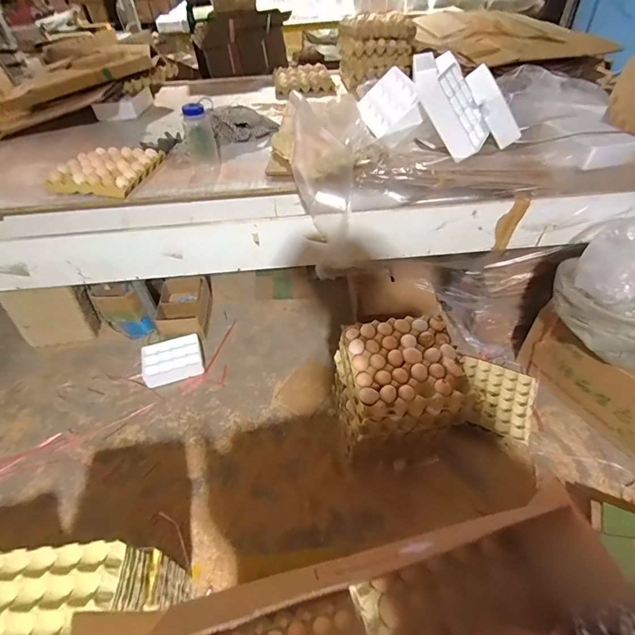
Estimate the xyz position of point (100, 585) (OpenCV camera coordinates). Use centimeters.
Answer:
(-37.9, 46.9, 65.6)

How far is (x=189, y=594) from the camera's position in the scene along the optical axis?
3.429 ft

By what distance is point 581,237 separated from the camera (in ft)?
4.062

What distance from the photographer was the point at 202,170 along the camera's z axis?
127.8 cm

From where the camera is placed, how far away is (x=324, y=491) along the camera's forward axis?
1.269 meters

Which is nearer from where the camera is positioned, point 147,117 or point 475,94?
point 475,94

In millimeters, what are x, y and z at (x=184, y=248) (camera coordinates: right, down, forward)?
(-414, -216, 1171)

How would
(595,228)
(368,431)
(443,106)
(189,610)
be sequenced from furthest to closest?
(595,228) > (443,106) > (368,431) > (189,610)

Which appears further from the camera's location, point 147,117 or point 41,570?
point 147,117

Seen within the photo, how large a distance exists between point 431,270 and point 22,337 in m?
1.768

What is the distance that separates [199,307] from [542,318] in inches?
54.96

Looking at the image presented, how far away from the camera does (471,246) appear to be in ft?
4.048

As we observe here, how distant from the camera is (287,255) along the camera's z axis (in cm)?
121.6

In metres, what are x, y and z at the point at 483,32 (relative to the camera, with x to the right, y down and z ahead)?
(0.710, -1.223, 1.609)

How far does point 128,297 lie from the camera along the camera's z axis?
1614 millimetres

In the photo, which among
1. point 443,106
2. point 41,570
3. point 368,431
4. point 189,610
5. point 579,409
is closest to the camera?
point 189,610

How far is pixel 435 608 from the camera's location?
1.987ft

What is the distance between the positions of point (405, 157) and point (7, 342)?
1.829 meters

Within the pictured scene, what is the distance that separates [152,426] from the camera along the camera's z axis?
4.675 feet

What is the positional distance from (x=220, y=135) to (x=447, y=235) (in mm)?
881

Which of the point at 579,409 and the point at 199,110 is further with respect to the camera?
the point at 579,409

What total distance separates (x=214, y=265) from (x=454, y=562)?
3.271 ft

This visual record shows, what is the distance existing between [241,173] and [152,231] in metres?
0.357
